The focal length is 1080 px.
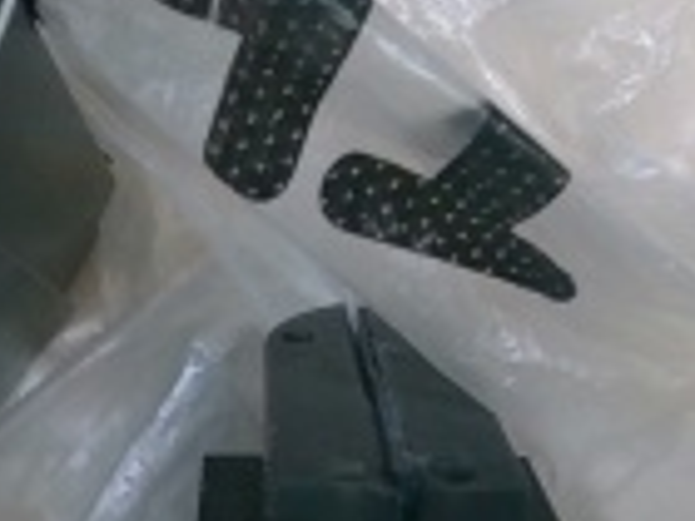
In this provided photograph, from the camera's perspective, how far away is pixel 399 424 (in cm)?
8.6

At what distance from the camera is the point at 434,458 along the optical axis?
81mm

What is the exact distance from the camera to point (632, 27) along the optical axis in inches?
4.14

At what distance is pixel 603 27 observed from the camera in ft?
0.345

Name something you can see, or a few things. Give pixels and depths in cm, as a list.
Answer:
- bag (593,57): 10.5 cm

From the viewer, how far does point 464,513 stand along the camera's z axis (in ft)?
0.255

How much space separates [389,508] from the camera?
0.079 meters

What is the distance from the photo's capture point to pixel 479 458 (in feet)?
0.269
